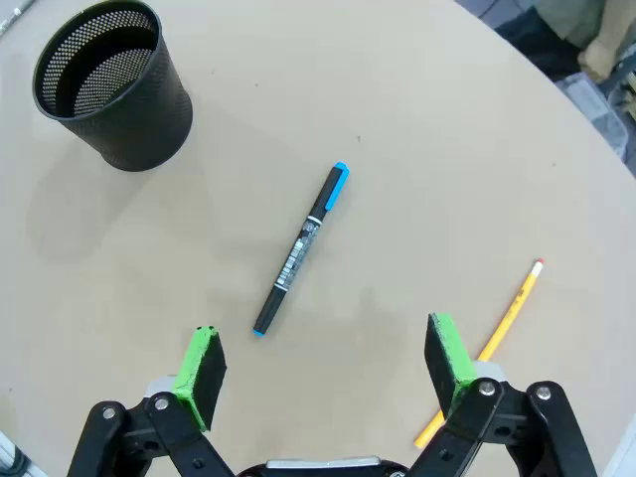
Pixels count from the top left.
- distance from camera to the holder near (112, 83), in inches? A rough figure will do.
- Its depth is about 9 in.
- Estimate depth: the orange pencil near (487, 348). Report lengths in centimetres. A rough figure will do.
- Roughly 26 cm.
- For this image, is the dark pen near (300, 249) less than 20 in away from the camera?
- Yes.
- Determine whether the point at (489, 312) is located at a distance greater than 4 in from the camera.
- Yes.
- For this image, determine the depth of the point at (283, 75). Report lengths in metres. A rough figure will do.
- Somewhere near 0.26 m.
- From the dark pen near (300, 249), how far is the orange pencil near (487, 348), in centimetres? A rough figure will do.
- Estimated: 17 cm.
